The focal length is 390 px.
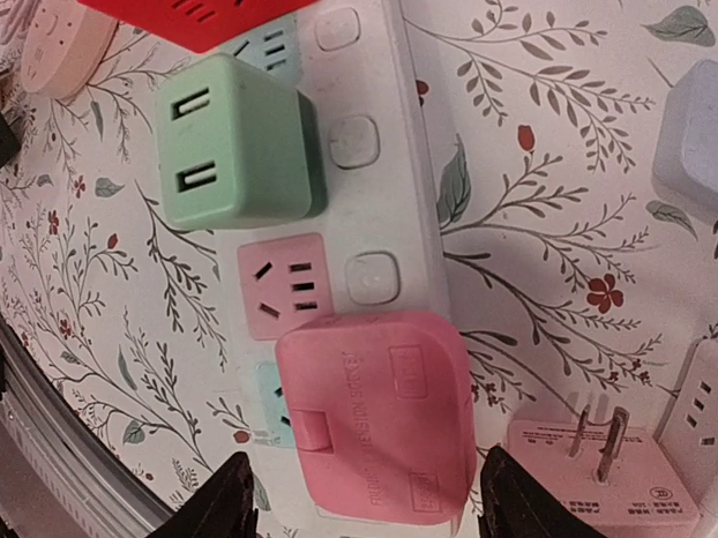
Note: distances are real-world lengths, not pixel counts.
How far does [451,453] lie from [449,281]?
64 mm

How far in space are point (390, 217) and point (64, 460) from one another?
37.0cm

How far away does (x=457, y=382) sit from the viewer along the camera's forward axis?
0.09 metres

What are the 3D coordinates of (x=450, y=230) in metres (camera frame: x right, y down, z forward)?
(0.033, -0.014, 0.138)

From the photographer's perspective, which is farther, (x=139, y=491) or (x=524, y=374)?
(x=139, y=491)

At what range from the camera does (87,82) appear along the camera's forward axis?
20.3 cm

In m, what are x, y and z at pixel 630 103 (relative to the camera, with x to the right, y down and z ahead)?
(0.099, -0.060, 0.111)

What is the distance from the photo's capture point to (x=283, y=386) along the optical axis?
114 mm

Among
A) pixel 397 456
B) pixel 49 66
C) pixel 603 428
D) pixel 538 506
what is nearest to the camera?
pixel 538 506

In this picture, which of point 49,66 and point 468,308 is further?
point 49,66

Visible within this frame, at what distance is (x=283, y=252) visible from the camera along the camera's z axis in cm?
12.7

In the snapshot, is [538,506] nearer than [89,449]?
Yes

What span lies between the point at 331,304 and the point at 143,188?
136 millimetres

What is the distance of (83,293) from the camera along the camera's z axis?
0.708 ft

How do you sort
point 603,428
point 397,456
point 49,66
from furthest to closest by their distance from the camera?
point 49,66 → point 603,428 → point 397,456

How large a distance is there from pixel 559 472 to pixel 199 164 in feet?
0.42

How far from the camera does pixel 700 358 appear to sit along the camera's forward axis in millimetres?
104

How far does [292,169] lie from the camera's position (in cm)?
9.9

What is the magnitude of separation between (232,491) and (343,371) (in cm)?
4.3

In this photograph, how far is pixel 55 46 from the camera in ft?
0.57

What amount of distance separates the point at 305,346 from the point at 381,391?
0.03m

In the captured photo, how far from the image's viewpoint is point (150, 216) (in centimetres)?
18.7

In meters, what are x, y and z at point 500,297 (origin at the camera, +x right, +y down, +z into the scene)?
(0.051, 0.010, 0.135)
